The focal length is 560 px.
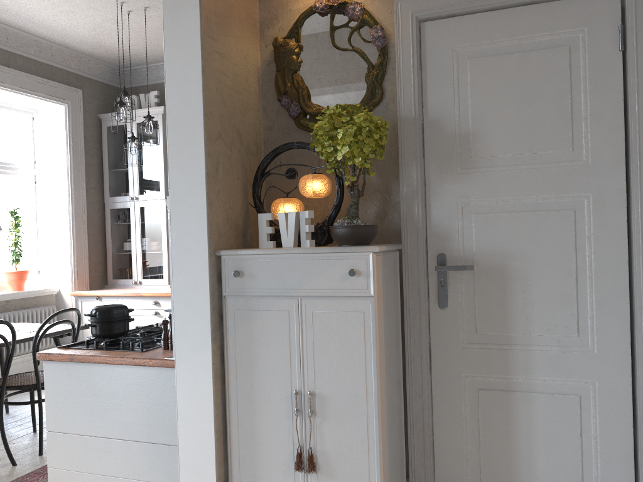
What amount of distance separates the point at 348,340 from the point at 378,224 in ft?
1.94

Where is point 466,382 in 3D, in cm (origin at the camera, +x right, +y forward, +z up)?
(49, 225, -57)

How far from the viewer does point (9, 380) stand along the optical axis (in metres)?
3.73

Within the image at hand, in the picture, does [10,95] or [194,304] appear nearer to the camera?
[194,304]

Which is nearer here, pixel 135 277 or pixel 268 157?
pixel 268 157

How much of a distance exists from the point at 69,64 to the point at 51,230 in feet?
5.65

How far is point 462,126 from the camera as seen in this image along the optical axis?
2.24 metres

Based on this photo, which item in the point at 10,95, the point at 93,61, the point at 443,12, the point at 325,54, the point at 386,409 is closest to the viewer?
the point at 386,409

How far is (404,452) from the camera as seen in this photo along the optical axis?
2274 millimetres

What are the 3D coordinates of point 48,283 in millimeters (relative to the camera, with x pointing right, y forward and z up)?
(-3114, 5822, -444)

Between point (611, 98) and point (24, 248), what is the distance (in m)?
10.1

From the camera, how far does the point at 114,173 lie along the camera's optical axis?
6.07 meters

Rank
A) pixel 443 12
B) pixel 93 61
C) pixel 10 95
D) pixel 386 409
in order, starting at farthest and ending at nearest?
1. pixel 93 61
2. pixel 10 95
3. pixel 443 12
4. pixel 386 409

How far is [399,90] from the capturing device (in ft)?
7.51

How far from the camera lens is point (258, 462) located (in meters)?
2.14

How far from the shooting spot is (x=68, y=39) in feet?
17.5

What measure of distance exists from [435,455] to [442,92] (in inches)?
58.7

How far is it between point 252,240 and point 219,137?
479 millimetres

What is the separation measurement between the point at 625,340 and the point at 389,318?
87 centimetres

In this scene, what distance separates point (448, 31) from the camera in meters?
2.25

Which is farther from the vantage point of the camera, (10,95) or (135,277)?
(135,277)

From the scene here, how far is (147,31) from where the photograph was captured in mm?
5186

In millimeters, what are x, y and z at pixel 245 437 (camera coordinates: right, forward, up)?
(-386, 2151, -761)
